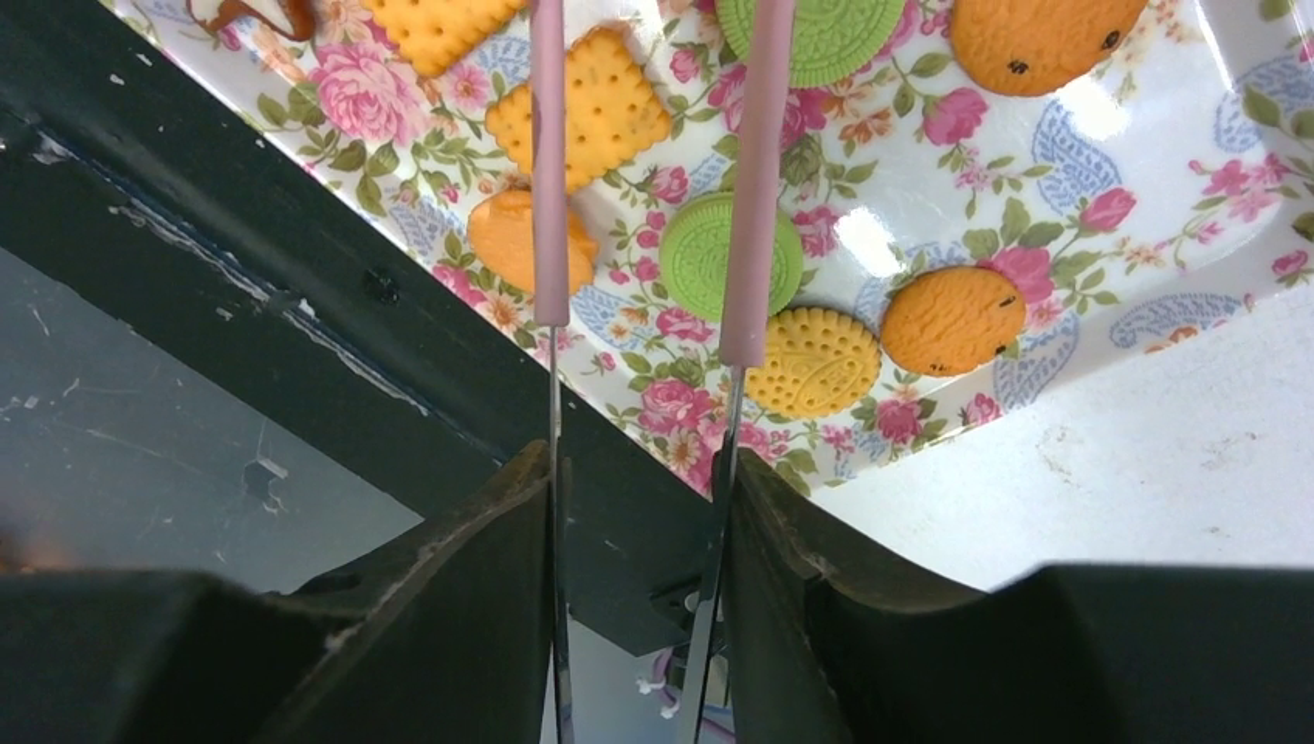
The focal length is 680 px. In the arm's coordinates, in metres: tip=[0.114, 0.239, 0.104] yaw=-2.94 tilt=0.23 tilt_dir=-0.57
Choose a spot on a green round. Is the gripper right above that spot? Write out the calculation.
Green round: pixel (696, 239)
Spot straight below the gripper: (683, 263)
Gap right in the picture ≈ 0.004 m
Gap up in the picture ≈ 0.009 m
Picture right, in the arm's axes = (cos(yaw), sin(yaw)) = (cos(-2.94), sin(-2.94)) = (-0.980, -0.200)
Picture up, in the arm's axes = (-sin(yaw), cos(yaw)) = (0.200, -0.980)
Move = gap right × picture right + gap up × picture up = 0.004 × (-0.980, -0.200) + 0.009 × (0.200, -0.980) = (-0.002, -0.010) m
Target = tip + move = (0.114, 0.239) + (-0.002, -0.010) = (0.112, 0.229) m
Length of the move = √((-0.002)² + (-0.010)²) = 0.010 m
Lined up (within 0.02 m)? 0.010 < 0.02, so yes
